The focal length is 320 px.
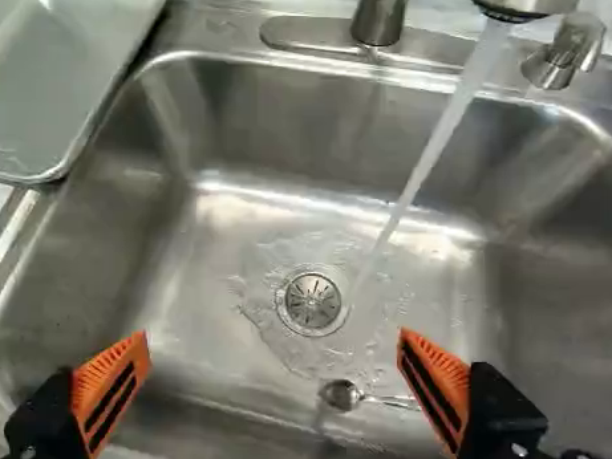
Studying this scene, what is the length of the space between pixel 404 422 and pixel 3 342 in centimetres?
42.9

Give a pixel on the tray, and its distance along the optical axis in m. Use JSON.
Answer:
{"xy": [35, 66], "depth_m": 0.334}

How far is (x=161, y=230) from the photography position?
42.4cm

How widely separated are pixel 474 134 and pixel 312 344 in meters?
0.32

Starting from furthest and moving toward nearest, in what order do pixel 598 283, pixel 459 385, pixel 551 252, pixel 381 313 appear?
pixel 381 313 > pixel 551 252 > pixel 598 283 > pixel 459 385

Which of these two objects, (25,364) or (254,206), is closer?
(25,364)

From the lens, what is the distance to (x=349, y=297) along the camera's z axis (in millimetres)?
453

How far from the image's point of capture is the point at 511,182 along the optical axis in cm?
40.6

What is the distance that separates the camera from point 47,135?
28.9 cm

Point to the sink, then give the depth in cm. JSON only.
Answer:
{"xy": [538, 293], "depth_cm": 36.7}

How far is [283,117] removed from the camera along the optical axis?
407mm

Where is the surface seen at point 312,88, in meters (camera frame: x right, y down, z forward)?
(0.005, -0.156, 0.376)

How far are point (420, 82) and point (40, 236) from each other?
397mm

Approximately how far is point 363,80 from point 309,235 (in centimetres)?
21.0

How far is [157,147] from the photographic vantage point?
38.3cm

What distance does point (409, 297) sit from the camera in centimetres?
45.4

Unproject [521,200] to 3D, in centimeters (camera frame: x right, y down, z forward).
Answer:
(25.0, -3.1, 40.4)

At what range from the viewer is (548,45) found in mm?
360

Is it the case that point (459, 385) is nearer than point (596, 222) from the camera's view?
Yes
